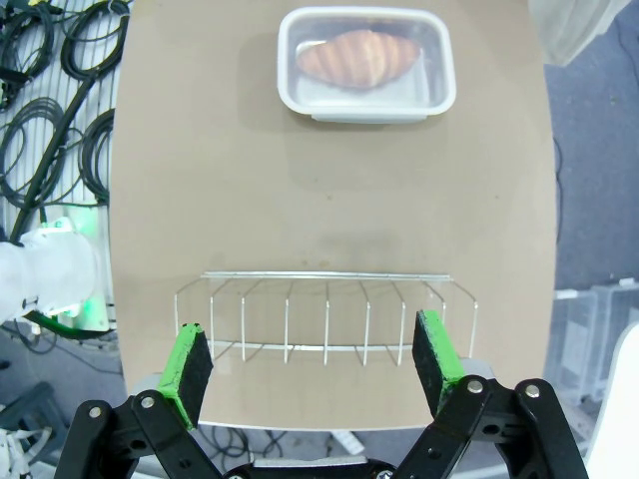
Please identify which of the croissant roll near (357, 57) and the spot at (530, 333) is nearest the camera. The croissant roll near (357, 57).
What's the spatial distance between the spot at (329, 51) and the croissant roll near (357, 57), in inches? About 1.3 inches.
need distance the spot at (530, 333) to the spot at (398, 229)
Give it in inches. About 9.2 inches.
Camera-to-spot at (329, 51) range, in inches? About 14.4 inches.
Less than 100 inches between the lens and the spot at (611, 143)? Yes.
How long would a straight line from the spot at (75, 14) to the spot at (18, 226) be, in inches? About 18.8 inches.
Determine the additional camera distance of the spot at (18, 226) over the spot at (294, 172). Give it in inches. About 6.2 inches.
